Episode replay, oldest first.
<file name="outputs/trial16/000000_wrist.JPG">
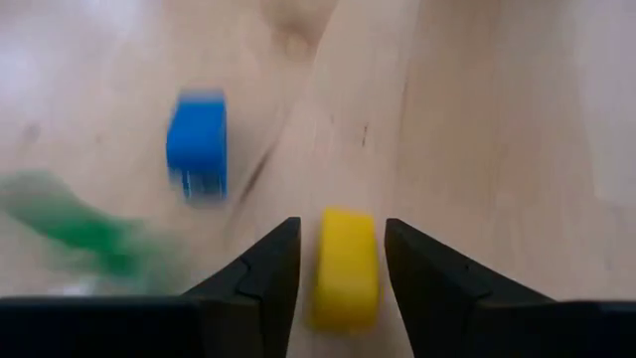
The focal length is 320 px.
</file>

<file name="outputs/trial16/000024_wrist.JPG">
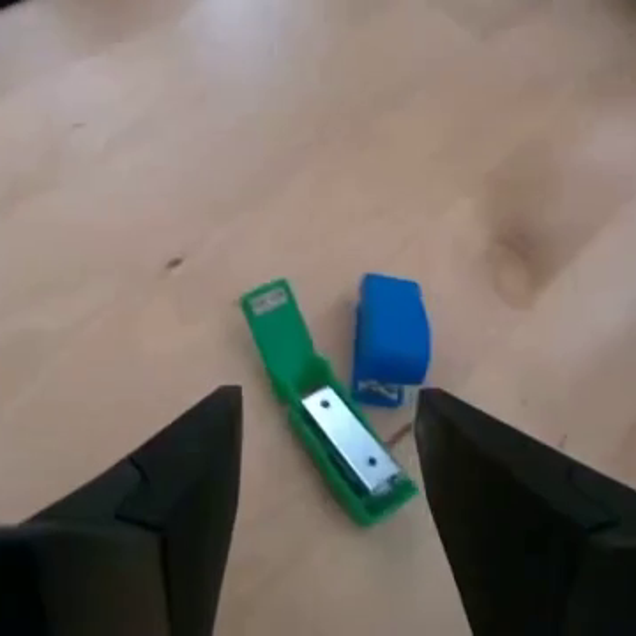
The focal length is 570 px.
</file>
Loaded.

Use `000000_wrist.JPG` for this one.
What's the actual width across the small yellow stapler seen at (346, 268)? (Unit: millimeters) Around 19 mm
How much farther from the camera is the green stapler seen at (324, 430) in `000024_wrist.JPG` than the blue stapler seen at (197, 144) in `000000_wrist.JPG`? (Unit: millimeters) 46 mm
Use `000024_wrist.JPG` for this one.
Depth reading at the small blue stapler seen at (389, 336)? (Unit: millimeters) Around 159 mm
